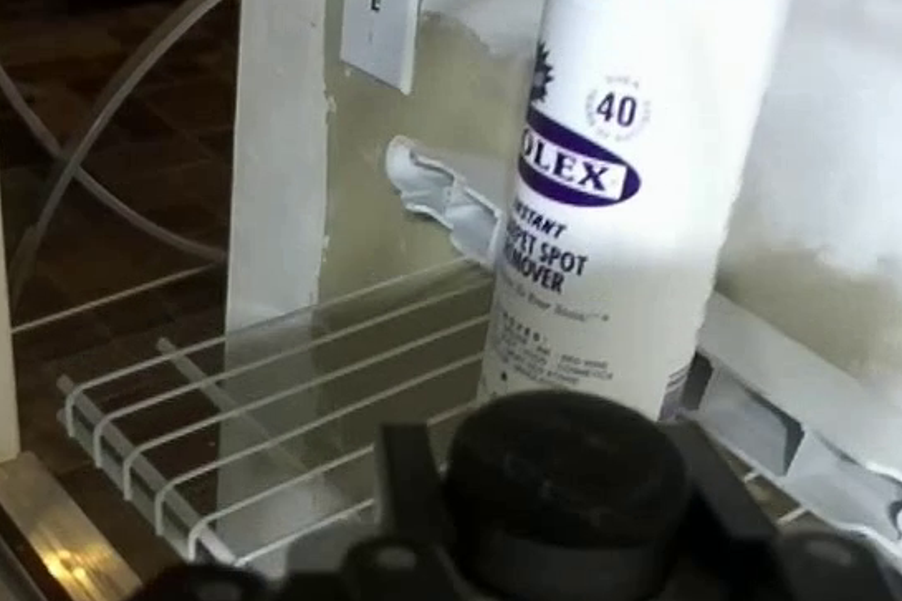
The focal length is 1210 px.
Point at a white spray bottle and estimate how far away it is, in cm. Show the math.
Position in the image: (662, 15)
Edges: (536, 58), (760, 103)
Size in pixels = √((760 - 536)² + (103 - 58)²) = 228 px
Physical size ≈ 7.4 cm
Distance = focal length × physical size / size in pixels = 1210 × 7.4 / 228 = 39.3 cm
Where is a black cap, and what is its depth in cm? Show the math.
Position in the image: (566, 475)
Edges: (446, 472), (675, 534)
Size in pixels = √((675 - 446)² + (534 - 472)²) = 237 px
Physical size ≈ 2.8 cm
Distance = focal length × physical size / size in pixels = 1210 × 2.8 / 237 = 14.3 cm
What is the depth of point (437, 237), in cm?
78.6
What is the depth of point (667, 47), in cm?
37.7
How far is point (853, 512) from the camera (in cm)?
48.3
